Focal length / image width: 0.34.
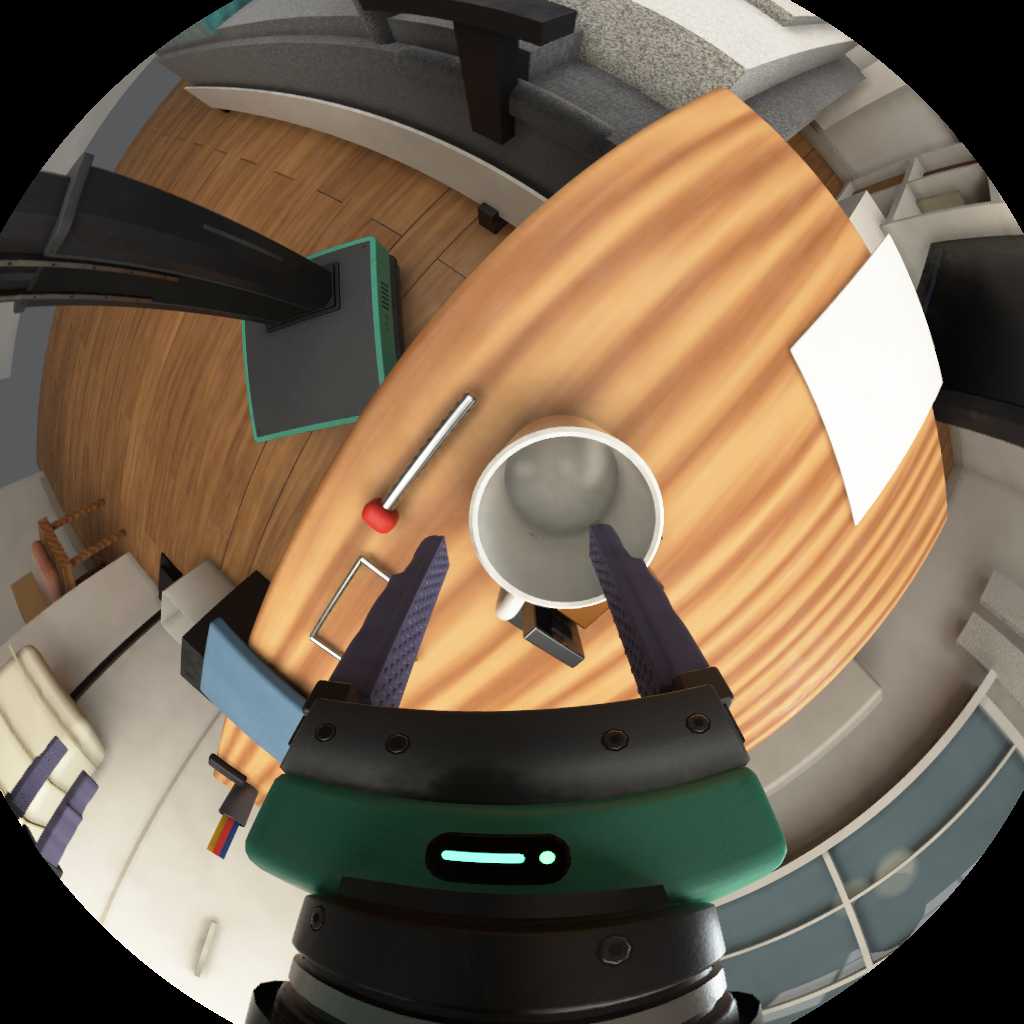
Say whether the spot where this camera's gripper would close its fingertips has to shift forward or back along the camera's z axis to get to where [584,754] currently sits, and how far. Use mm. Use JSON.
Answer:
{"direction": "back", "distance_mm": 121}

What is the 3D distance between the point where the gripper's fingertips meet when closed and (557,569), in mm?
44

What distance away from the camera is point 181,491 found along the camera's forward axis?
1.007 metres

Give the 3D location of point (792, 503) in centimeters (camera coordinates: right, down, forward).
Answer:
(25.7, -0.8, 25.1)

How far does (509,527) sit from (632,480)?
0.079m

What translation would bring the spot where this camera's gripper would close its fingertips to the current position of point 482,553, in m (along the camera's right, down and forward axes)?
(-0.017, 0.003, -0.002)

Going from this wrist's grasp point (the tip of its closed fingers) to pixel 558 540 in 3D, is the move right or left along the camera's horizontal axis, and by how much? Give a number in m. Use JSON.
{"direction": "right", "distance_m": 0.029}

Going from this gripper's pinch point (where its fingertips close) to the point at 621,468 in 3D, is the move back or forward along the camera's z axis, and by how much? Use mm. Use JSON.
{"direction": "forward", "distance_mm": 47}

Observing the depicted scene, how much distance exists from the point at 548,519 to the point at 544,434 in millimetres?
111

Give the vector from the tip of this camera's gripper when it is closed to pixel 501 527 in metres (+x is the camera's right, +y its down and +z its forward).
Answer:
(-0.009, -0.007, 0.037)

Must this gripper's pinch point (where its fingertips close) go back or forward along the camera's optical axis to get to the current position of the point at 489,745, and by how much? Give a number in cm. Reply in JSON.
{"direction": "back", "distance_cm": 11.8}

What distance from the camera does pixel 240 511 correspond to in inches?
40.84

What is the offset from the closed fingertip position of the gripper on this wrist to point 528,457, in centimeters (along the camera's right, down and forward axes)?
(0.8, -5.3, 6.5)

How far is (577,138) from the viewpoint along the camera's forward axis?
0.949ft

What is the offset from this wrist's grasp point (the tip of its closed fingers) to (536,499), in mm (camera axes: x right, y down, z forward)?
(14, -25, 74)

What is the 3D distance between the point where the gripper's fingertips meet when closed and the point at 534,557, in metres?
0.043

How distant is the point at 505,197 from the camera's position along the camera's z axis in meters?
0.566

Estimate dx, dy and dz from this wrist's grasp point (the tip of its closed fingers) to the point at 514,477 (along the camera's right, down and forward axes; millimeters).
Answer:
(-1, -40, 71)

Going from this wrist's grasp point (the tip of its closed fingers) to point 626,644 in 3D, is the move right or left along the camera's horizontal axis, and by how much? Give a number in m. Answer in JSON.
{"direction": "right", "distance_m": 0.032}

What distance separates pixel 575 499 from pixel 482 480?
0.341ft
